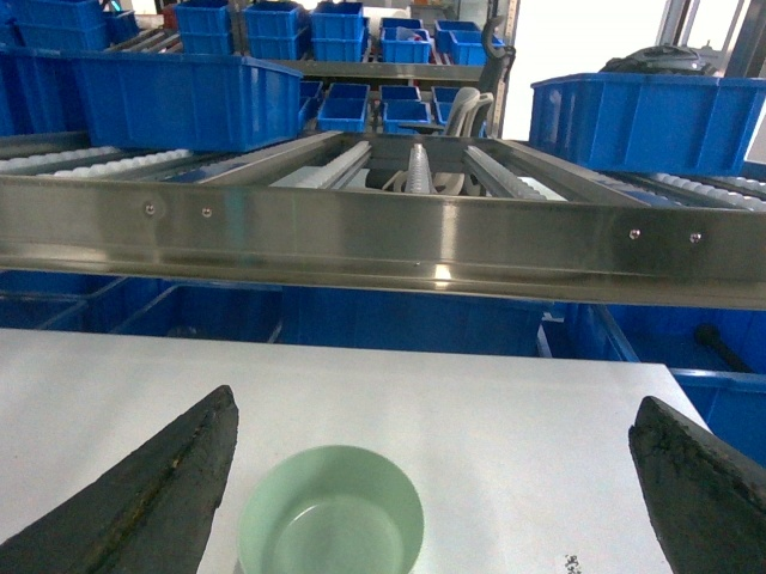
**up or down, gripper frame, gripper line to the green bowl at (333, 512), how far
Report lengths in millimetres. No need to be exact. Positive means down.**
+253

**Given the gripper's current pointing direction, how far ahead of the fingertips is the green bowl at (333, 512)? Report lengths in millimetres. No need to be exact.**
158

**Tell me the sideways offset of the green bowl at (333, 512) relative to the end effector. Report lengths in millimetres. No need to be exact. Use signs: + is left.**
+56

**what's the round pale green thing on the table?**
it looks like a small bowl or cup.

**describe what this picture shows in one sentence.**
a pale green round container sits on a white tabletop between two dark gripper fingers, with a metal conveyor-like frame and lots of blue plastic bins behind it.

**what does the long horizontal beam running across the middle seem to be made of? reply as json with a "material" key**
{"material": "metal"}

